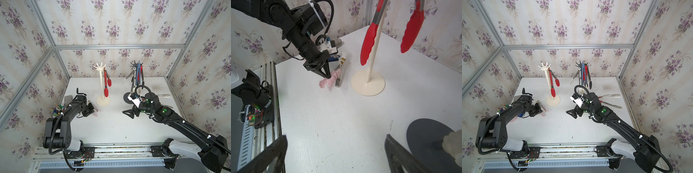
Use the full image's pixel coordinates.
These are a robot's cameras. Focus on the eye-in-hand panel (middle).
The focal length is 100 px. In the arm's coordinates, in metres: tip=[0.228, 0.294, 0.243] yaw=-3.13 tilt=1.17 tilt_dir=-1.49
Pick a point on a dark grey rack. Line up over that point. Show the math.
Dark grey rack: pixel (422, 134)
Where the gripper would land: (346, 162)
Offset right in the picture ≈ 0.225 m
Offset up in the picture ≈ 0.060 m
Picture right, in the arm's axes = (cos(yaw), sin(yaw)) = (cos(-3.13), sin(-3.13)) = (-1.000, -0.012)
Picture up, in the arm's axes = (-sin(yaw), cos(yaw)) = (0.012, -1.000)
Move = offset right × picture right + offset up × picture up = 0.225 × (-1.000, -0.012) + 0.060 × (0.012, -1.000) = (-0.224, -0.063) m
Goal = tip + move = (0.228, 0.294) + (-0.224, -0.063) = (0.004, 0.231) m
Distance to move = √((-0.224)² + (-0.063)²) = 0.233 m
Lined up before the move (within 0.02 m)? 0.233 ≥ 0.02, so no
